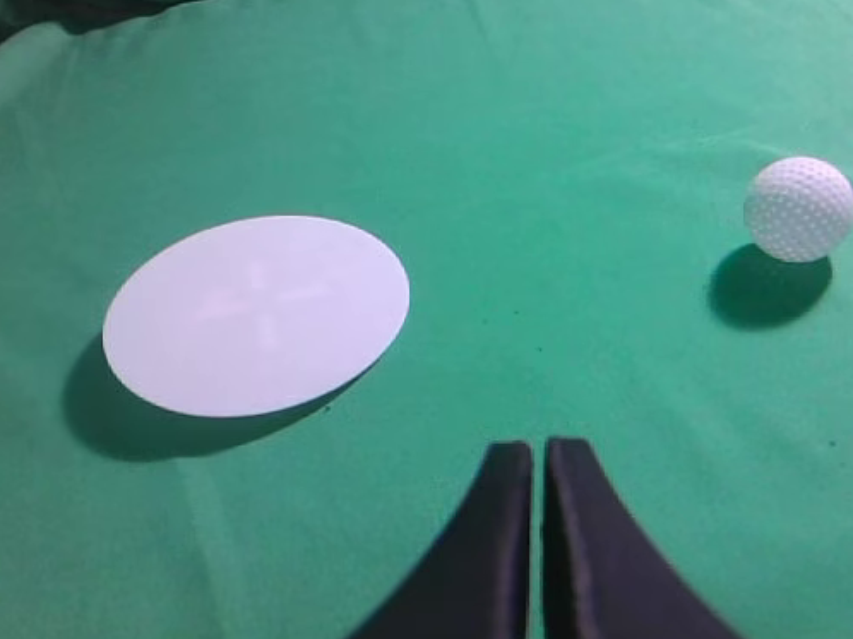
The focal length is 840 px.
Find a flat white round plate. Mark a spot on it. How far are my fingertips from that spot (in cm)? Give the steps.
Where the fingertips would meet: at (541, 505), depth ≈ 12.0 cm
Flat white round plate: at (254, 314), depth ≈ 34.6 cm
Forward = object depth − fingertip depth = 34.6 − 12.0 = 22.6 cm
Right of the fingertips ≈ -11.4 cm
Down from the fingertips ≈ -1.9 cm
Total distance = √(forward² + right² + down²) = √(22.6² + (-11.4)² + (-1.9)²) = 25.4 cm
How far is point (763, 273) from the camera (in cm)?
33.1
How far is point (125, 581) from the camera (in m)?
0.265
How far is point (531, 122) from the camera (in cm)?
45.0
